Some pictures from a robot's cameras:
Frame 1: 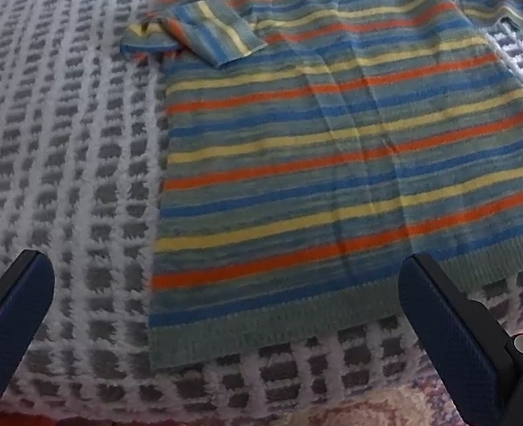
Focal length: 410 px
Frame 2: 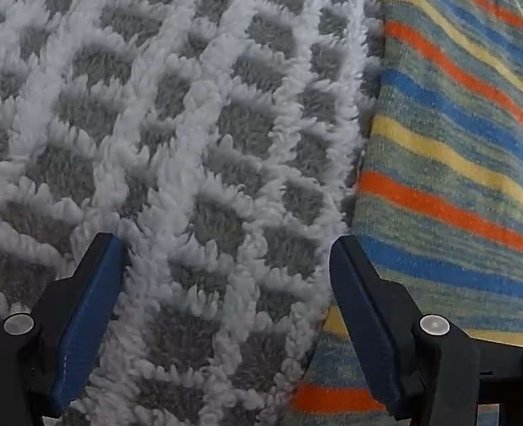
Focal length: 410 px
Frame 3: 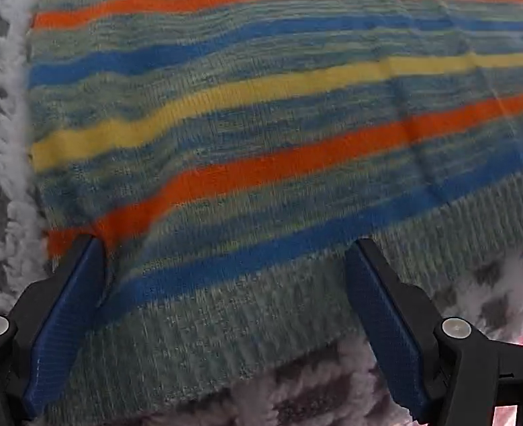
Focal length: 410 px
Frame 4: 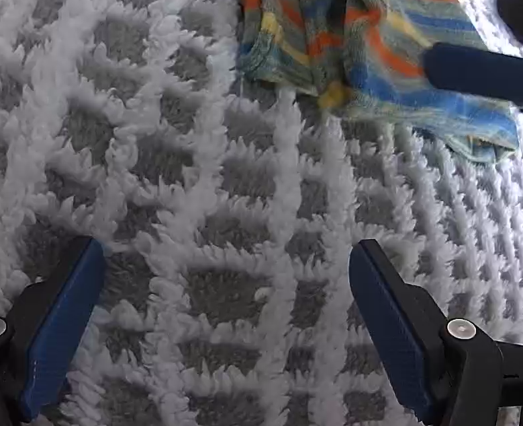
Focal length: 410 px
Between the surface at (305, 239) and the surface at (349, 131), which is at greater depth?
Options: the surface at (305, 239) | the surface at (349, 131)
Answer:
the surface at (349, 131)
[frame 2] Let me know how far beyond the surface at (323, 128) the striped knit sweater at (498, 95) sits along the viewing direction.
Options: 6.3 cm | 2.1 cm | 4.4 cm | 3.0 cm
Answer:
4.4 cm
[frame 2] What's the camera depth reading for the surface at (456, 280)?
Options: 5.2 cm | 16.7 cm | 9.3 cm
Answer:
16.7 cm
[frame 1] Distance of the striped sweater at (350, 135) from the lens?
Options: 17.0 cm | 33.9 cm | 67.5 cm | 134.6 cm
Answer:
33.9 cm
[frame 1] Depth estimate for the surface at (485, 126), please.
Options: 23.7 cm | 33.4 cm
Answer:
33.4 cm
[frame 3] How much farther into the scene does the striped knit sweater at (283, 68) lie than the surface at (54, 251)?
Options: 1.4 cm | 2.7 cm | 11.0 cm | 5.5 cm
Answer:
2.7 cm
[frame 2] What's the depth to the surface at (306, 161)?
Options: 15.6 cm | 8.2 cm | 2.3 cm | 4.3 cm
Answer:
15.6 cm
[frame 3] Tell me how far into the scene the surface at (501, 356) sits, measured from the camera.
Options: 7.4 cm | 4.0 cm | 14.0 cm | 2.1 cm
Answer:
7.4 cm
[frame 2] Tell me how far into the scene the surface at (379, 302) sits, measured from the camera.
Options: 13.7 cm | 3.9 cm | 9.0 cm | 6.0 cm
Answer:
9.0 cm
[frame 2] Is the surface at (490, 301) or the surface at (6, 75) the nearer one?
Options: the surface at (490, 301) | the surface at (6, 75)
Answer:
the surface at (6, 75)
